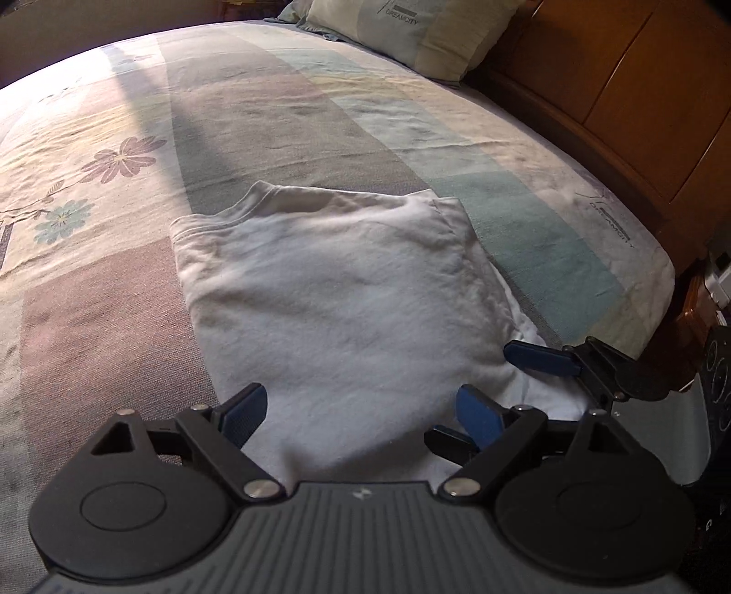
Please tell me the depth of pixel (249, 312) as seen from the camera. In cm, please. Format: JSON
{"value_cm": 20.1}
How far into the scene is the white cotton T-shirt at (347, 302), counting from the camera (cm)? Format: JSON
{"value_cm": 22.2}
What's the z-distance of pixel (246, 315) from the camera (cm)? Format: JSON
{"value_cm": 19.9}
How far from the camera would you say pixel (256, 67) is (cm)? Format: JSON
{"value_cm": 49.7}
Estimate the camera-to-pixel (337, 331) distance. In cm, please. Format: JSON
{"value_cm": 20.8}
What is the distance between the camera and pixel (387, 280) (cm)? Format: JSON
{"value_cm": 23.8}
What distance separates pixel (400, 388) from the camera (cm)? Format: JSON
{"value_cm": 19.3}
